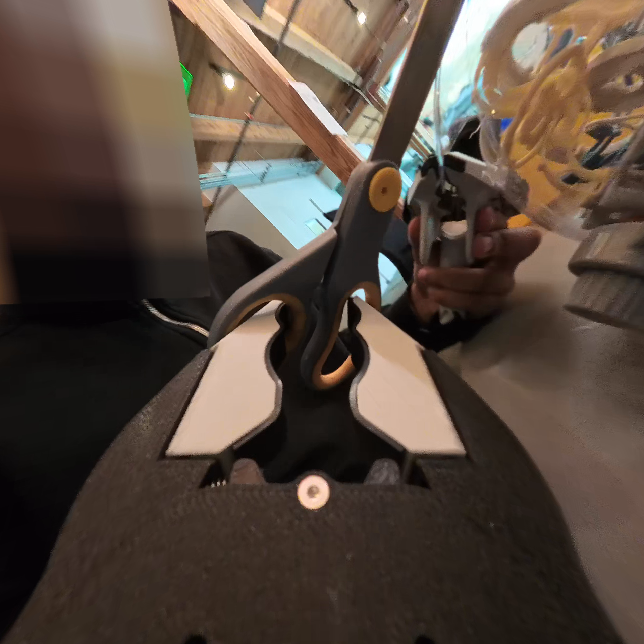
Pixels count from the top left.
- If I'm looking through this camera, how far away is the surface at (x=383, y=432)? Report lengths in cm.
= 7
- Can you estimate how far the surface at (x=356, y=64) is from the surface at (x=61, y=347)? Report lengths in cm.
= 678
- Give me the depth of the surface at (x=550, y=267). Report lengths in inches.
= 10
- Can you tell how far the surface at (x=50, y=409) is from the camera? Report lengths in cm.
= 20
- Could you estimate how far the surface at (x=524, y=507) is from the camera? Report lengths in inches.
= 2
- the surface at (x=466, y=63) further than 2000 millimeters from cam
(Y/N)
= Y
